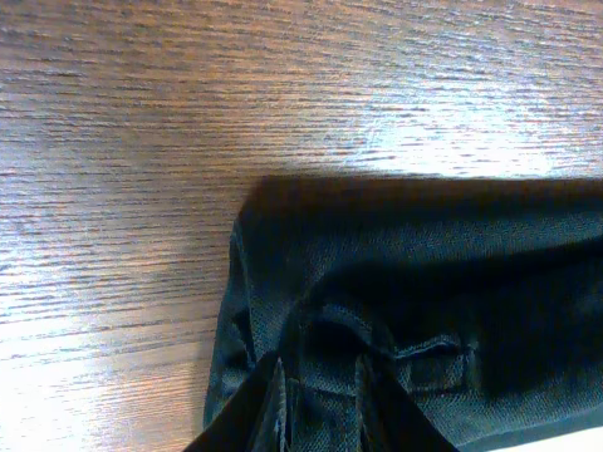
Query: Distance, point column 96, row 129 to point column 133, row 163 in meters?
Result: 0.010 metres.
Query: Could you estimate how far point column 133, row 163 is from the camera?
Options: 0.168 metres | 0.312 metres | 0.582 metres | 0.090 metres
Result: 0.090 metres
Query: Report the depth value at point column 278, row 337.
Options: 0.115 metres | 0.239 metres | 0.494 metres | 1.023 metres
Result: 0.115 metres
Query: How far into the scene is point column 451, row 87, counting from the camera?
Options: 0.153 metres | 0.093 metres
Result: 0.093 metres
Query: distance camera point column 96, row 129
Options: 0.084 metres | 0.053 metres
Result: 0.084 metres
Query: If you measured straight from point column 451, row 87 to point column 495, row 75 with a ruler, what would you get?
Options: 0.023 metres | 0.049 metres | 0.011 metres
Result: 0.011 metres
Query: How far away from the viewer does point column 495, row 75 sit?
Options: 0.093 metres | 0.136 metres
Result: 0.093 metres
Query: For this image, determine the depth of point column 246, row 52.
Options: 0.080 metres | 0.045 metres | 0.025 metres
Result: 0.080 metres
